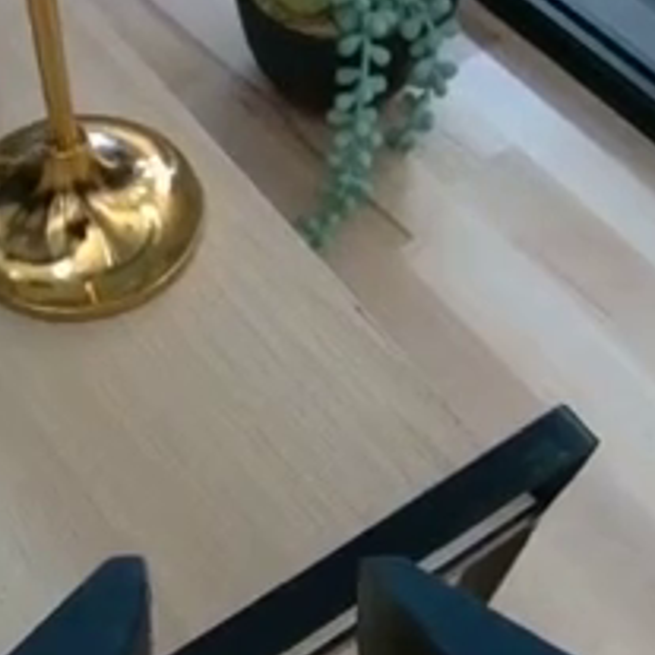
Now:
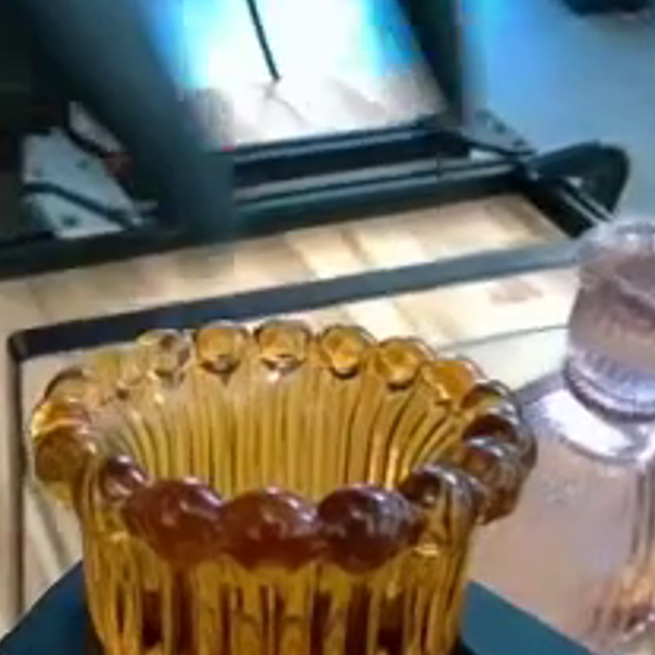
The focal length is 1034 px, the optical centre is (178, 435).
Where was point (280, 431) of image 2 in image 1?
out of view
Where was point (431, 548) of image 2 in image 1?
moved
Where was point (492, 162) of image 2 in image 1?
out of view
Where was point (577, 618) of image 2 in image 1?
out of view
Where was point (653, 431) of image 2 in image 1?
out of view
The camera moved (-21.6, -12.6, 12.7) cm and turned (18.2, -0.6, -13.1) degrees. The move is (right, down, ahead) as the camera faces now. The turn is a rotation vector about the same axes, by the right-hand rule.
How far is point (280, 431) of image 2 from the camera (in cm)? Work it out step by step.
Match in image 1: out of view, so can't triangulate
Depth ≈ 9.6 cm
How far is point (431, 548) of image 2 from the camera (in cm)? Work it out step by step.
Match in image 1: it moved, so can't triangulate
Depth ≈ 7.2 cm
